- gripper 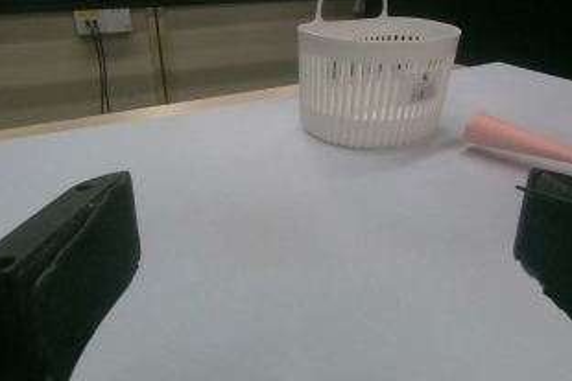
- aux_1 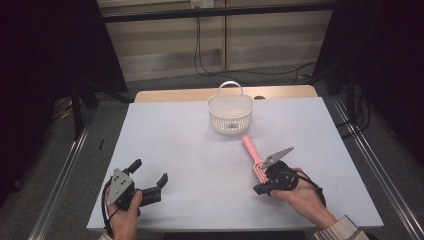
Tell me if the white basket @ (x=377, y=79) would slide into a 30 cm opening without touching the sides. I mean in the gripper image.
yes

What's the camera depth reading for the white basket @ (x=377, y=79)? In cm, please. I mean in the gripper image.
33.6

